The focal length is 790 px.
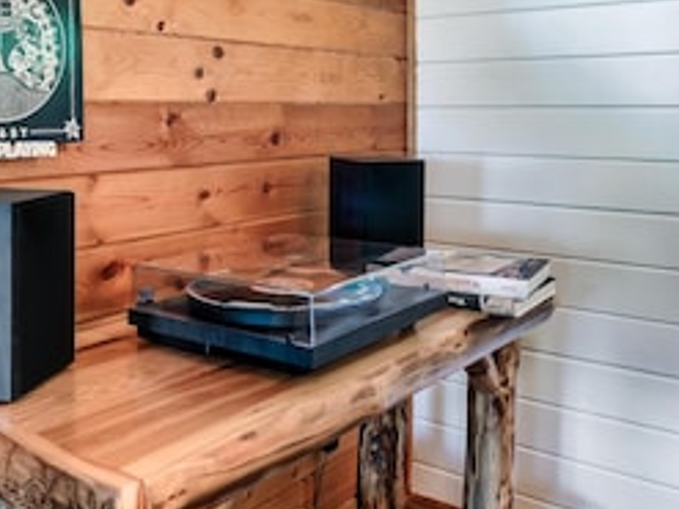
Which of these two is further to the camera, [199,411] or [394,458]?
[394,458]

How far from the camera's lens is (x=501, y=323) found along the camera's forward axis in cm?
158

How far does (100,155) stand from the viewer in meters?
1.43

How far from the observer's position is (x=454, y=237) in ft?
7.87

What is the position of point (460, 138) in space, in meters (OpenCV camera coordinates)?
(0.34, -0.35, 2.35)

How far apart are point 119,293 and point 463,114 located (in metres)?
1.23

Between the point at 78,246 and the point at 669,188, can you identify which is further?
the point at 669,188

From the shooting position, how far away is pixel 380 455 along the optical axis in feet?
6.55

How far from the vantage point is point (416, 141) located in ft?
7.99

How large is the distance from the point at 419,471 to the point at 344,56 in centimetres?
127

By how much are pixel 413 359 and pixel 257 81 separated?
2.72 feet

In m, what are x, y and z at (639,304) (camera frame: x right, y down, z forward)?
(0.74, 0.11, 2.17)

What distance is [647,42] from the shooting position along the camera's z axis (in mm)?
2056

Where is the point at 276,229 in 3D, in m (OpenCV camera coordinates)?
(-0.16, -0.07, 1.95)

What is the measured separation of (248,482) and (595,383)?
149 centimetres

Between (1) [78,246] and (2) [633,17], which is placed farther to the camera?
(2) [633,17]

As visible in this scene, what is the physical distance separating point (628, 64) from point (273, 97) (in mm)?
915

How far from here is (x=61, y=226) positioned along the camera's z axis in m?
1.09

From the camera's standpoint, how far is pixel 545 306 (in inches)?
69.7

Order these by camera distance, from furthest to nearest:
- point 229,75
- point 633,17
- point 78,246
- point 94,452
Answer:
point 633,17
point 229,75
point 78,246
point 94,452

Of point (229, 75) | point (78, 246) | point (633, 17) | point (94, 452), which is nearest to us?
point (94, 452)

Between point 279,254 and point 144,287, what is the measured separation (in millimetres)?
363

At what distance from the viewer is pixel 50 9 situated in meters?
1.28
